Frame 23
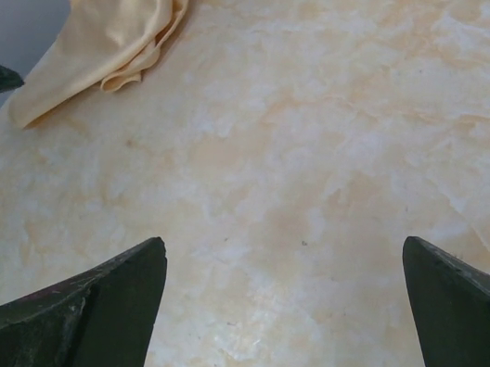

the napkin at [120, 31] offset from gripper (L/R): 18.1cm to the left.
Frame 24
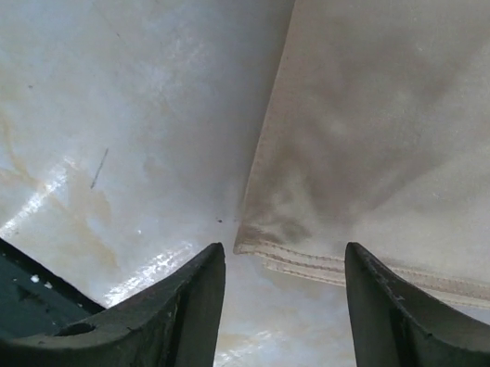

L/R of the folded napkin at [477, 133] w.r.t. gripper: Right.
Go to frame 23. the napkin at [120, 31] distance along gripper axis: 32.2cm.
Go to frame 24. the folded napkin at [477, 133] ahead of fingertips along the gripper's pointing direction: 2.7cm.
